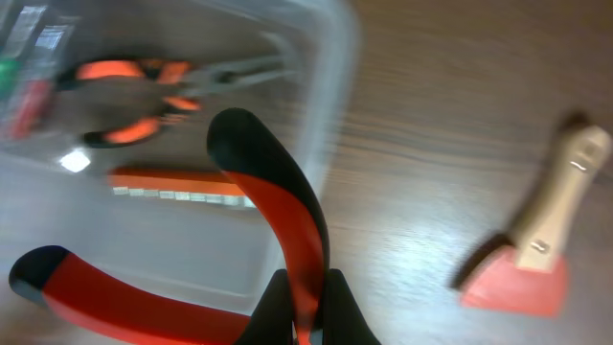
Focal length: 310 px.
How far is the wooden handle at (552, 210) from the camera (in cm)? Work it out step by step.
Physical size ~ 12.9 cm
Opposite edges: (521, 267), (600, 127)
Size in the image = sqrt((600 - 521)**2 + (267 - 127)**2) = 161 px
Distance from the camera = focal length * physical size / size in the image = 310 * 12.9 / 161 = 24.8 cm
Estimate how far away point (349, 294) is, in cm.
7.5
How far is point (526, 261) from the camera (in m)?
0.272
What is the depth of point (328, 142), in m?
0.253
